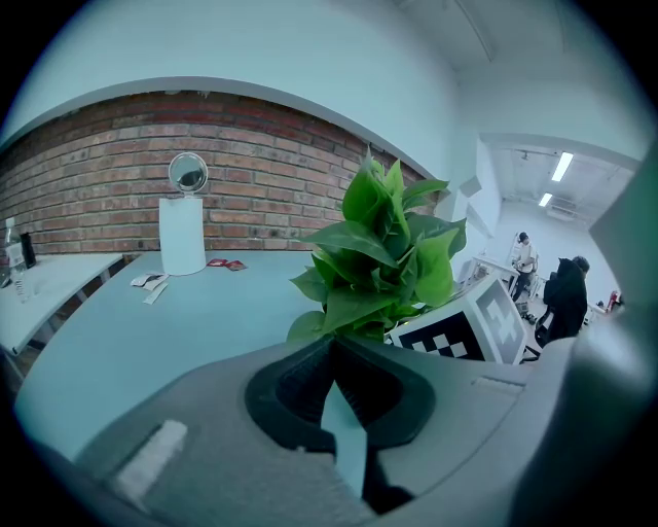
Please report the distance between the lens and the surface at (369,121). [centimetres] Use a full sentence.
The surface at (369,121) is at a depth of 58.3 cm.
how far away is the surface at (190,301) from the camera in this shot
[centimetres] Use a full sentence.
The surface at (190,301) appears at a camera distance of 26.1 cm.
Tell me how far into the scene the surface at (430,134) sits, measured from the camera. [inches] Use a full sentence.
The z-distance from the camera to the surface at (430,134) is 32.2 in.
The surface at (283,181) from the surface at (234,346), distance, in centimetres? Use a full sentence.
A string stretched from the surface at (283,181) to the surface at (234,346) would measure 64.3 cm.
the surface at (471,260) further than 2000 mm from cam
yes
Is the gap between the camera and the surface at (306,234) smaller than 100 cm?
yes
